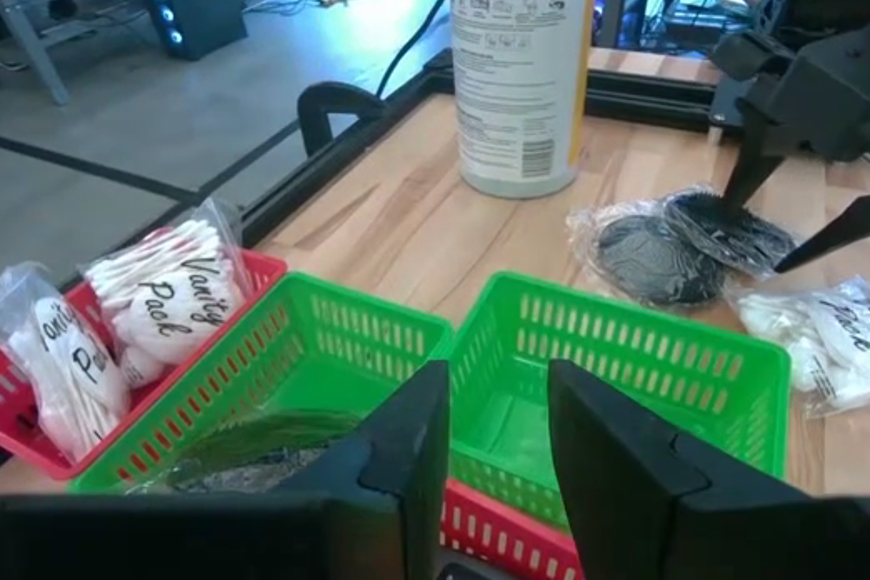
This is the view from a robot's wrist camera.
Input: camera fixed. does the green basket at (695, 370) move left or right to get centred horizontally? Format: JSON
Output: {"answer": "left"}
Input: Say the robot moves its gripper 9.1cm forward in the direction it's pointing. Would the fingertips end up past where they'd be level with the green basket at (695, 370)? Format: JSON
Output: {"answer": false}
